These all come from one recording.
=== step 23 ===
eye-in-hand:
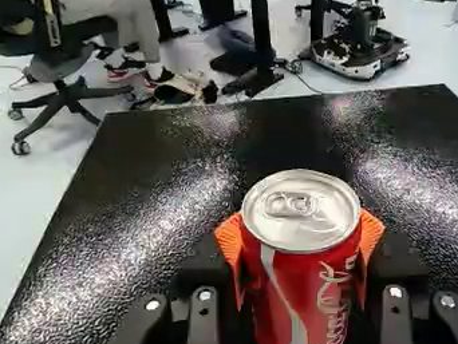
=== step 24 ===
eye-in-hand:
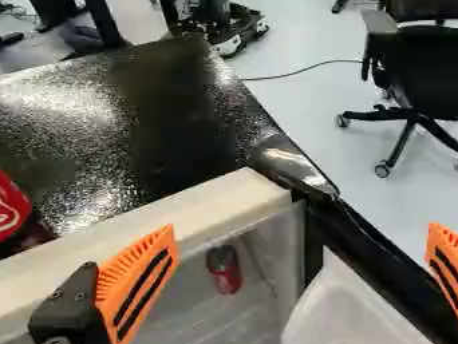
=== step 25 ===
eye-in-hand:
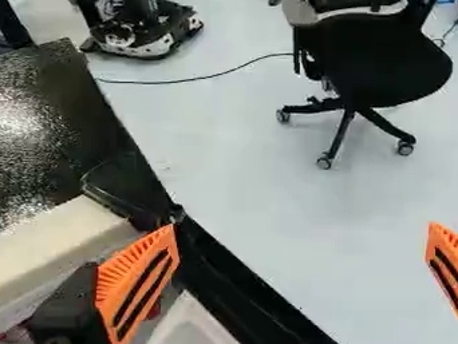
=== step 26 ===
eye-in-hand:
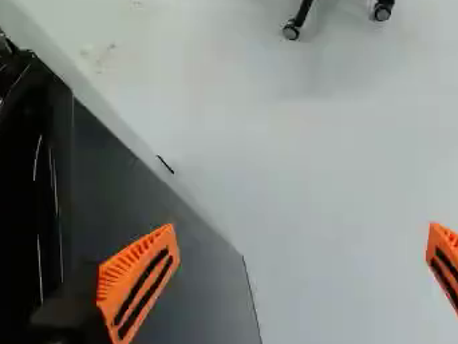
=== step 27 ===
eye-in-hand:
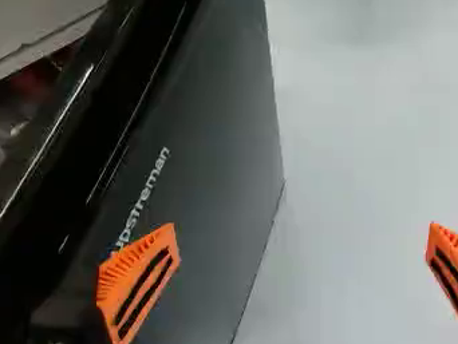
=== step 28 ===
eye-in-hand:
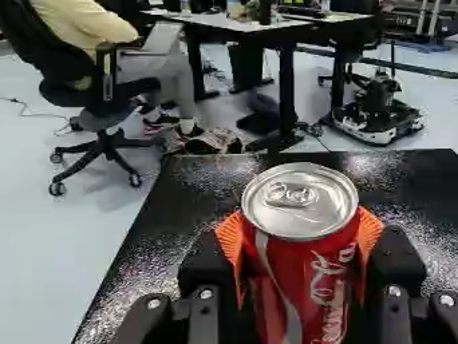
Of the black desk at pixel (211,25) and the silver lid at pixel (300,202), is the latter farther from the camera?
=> no
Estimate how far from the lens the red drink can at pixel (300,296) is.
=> 15.0 centimeters
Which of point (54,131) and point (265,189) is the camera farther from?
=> point (54,131)
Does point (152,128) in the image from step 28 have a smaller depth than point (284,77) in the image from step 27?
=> no
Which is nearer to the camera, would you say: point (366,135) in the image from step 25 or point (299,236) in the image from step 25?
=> point (299,236) in the image from step 25
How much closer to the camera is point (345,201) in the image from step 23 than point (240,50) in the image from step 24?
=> 216.1 centimeters
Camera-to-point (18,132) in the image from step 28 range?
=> 274.5 centimeters
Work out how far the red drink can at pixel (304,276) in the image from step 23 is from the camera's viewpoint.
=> 13.1 centimeters
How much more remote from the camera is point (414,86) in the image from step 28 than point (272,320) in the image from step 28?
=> 301.4 centimeters
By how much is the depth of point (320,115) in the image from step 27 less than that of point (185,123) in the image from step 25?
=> 69.6 centimeters
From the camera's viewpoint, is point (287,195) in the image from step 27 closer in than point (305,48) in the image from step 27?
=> yes
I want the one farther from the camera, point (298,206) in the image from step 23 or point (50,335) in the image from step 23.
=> point (50,335) in the image from step 23
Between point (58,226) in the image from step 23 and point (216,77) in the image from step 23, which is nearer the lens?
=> point (58,226) in the image from step 23
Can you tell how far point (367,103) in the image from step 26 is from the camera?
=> 103.4 centimeters
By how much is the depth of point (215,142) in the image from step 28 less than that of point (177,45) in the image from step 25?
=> 37.6 centimeters
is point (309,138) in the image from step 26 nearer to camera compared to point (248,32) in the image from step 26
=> yes
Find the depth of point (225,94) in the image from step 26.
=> 114.8 centimeters
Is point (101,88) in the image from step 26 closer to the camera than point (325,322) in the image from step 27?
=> no
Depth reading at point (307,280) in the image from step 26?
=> 85.9 centimeters
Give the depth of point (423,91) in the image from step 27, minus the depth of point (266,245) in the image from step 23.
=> 82.8 centimeters
